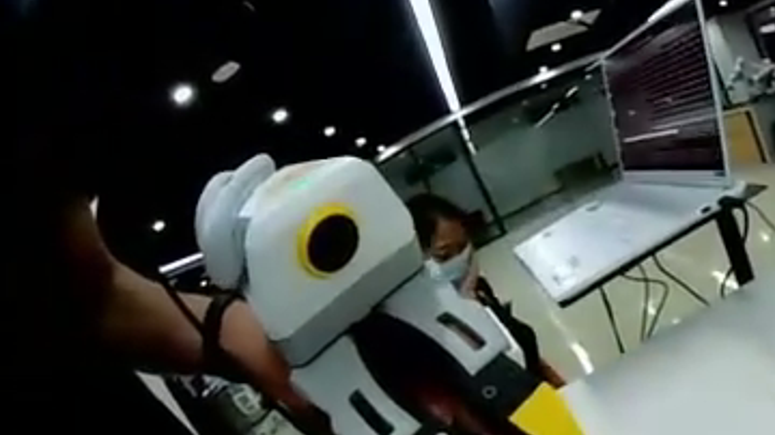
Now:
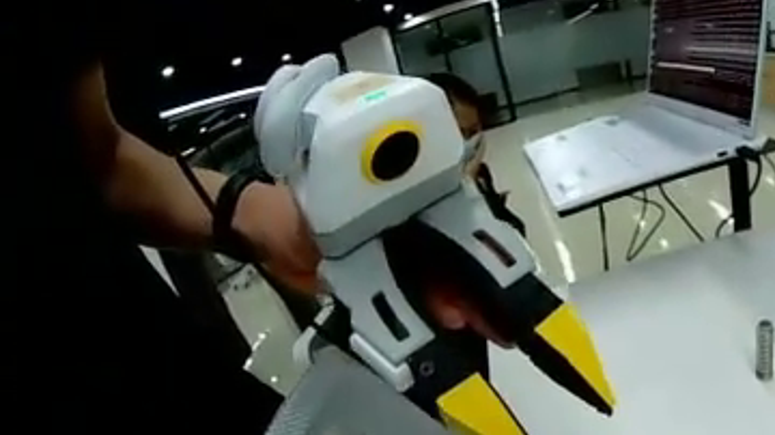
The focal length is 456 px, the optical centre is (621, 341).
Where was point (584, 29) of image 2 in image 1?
[552, 130]
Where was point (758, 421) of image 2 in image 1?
out of view
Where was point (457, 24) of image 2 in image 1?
[429, 148]
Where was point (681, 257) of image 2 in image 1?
[690, 323]
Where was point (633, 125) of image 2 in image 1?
[614, 205]
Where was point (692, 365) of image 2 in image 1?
[725, 424]
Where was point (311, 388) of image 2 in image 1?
out of view
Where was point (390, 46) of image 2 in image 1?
hidden
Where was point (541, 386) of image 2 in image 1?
out of view
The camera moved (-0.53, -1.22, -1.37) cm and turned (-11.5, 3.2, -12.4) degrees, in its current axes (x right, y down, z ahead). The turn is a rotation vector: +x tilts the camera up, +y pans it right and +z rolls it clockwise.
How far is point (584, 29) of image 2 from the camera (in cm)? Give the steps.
In image 1: (552, 130)
Lens distortion: too large to triangulate
Estimated depth ≈ 474.3 cm
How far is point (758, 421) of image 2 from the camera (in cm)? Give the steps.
In image 1: out of view, so can't triangulate
Estimated depth ≈ 35.5 cm
